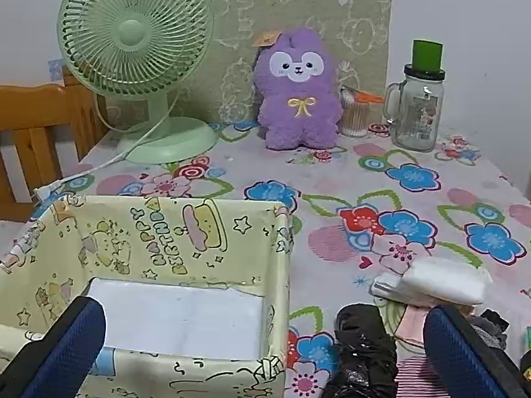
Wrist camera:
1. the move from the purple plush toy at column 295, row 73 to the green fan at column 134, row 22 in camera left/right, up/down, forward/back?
21.7 centimeters left, 2.3 centimeters up, 17.1 centimeters back.
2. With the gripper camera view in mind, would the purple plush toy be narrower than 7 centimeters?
No.
